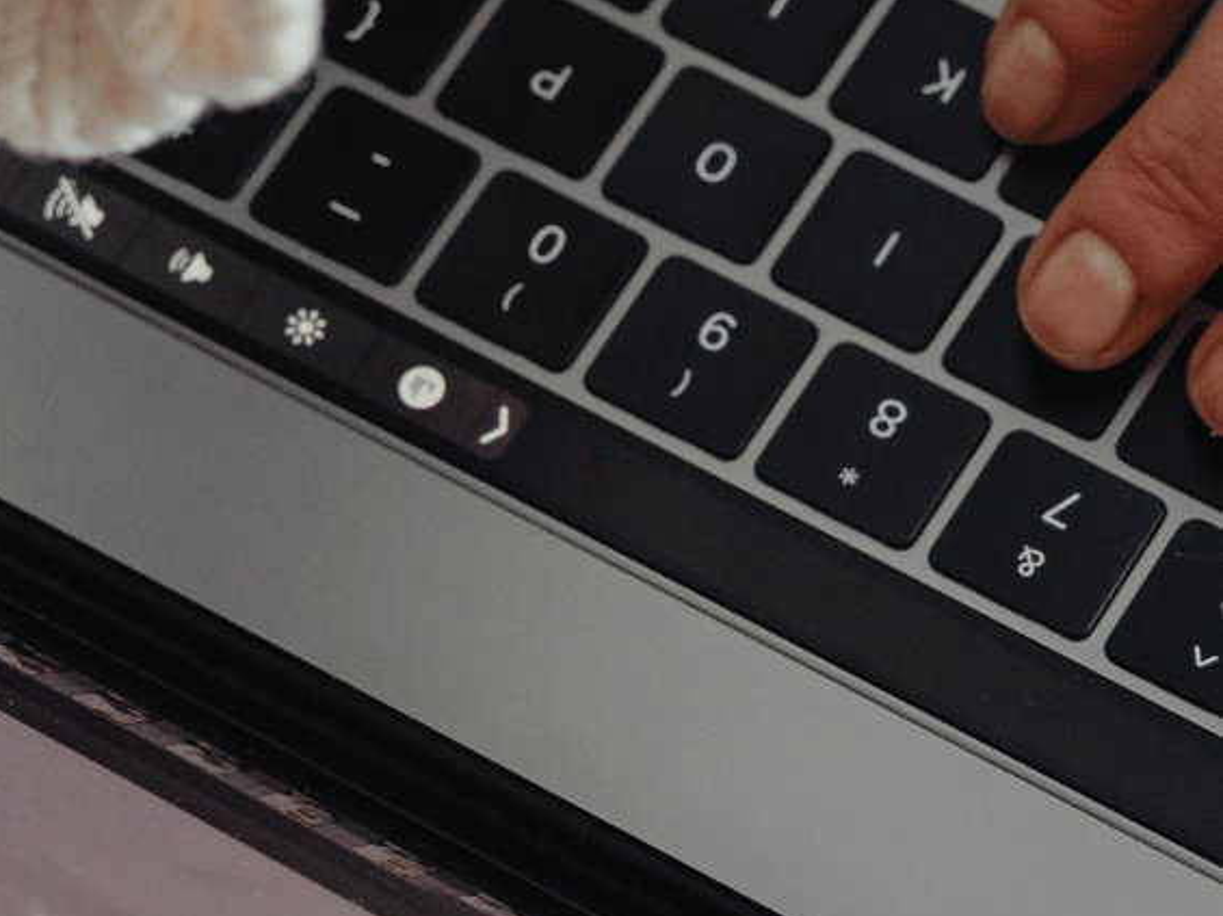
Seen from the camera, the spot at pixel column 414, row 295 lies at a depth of 31.5 cm.
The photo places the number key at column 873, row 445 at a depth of 31.0 cm.
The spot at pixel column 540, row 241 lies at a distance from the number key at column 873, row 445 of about 3.7 cm.
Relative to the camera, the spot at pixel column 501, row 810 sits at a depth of 30.4 cm.
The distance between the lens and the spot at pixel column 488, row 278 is 31.5 cm.
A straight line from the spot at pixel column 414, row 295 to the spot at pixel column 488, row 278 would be 0.7 cm long.
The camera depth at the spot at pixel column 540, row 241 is 31.6 cm.
